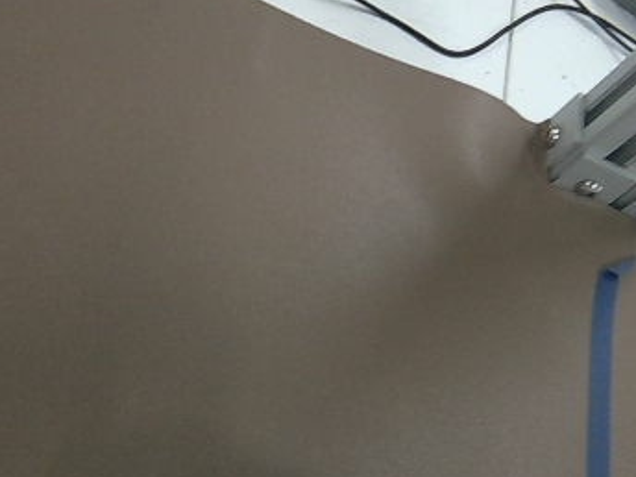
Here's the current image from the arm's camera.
Operator: Under 40 cm from the camera, point 61,161? True or false?
Robot: true
Operator: Can you tell how far point 616,37 is from the camera, in centimeters?
Robot: 58.8
Operator: i need the depth for point 37,420
[centimeters]
Robot: 23.3
Operator: Which lies at a shorter distance from the camera: point 130,215 or point 424,60?
Robot: point 130,215
Operator: Tell me how far into the scene point 568,474 sits, measured from the camera. [centimeters]
Robot: 29.1
Operator: Looking at this photo, what's the depth of point 61,61, in centimeters?
Robot: 28.6
Operator: Compute the norm of the vector from point 61,61 to point 130,215. [centimeters]
Robot: 6.0
